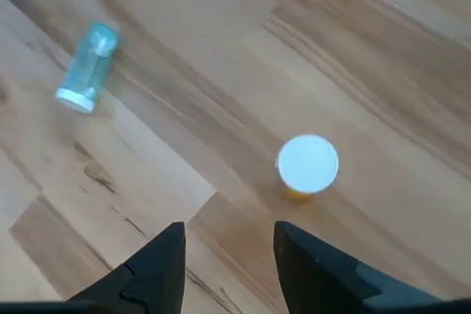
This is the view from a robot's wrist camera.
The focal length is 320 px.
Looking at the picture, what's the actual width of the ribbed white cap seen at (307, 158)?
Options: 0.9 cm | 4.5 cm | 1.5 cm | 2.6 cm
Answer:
2.6 cm
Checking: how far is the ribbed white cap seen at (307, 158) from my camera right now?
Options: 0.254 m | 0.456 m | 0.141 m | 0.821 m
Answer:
0.141 m
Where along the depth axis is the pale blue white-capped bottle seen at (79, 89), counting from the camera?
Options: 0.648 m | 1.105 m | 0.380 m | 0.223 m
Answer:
0.223 m
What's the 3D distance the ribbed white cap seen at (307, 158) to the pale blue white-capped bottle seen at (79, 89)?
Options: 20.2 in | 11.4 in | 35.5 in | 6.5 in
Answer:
6.5 in
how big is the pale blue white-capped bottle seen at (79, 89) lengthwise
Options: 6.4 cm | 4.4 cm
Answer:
6.4 cm
